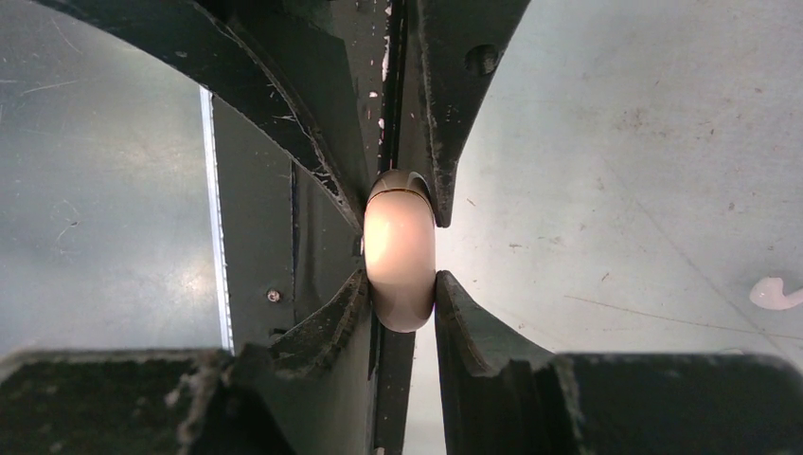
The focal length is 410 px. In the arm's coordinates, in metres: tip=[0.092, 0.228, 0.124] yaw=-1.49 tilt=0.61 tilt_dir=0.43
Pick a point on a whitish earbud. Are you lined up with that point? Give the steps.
Whitish earbud: at (768, 298)
Spot straight below the gripper: (402, 277)
Gap right in the picture ≈ 0.181 m
Gap up in the picture ≈ -0.046 m
Picture right, in the arm's axes = (cos(yaw), sin(yaw)) = (cos(-1.49), sin(-1.49)) = (0.081, -0.997)
Picture up, in the arm's axes = (-sin(yaw), cos(yaw)) = (0.997, 0.081)
Move = gap right × picture right + gap up × picture up = 0.181 × (0.081, -0.997) + (-0.046) × (0.997, 0.081) = (-0.031, -0.184) m
Target = tip + move = (0.092, 0.228) + (-0.031, -0.184) = (0.061, 0.044) m
Length of the move = √((-0.031)² + (-0.184)²) = 0.187 m
Lined up (within 0.02 m)? 0.187 ≥ 0.02, so no
